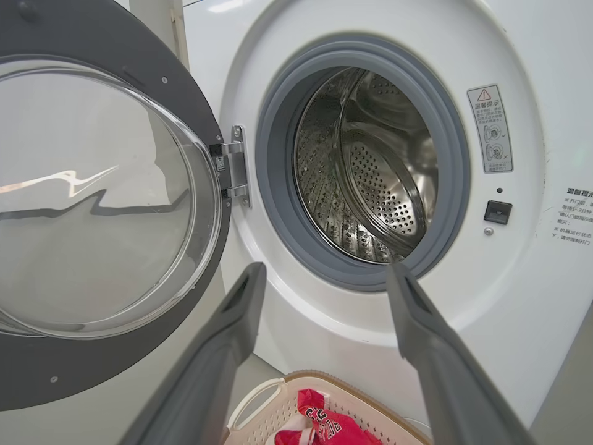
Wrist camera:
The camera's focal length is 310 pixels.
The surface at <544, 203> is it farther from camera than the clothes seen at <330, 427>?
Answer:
No
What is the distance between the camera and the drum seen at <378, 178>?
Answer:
The depth is 733 mm.
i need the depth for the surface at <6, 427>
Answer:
Somewhere near 563 mm.
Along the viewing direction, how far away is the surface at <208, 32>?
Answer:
The camera is 474 mm from the surface at <208, 32>.
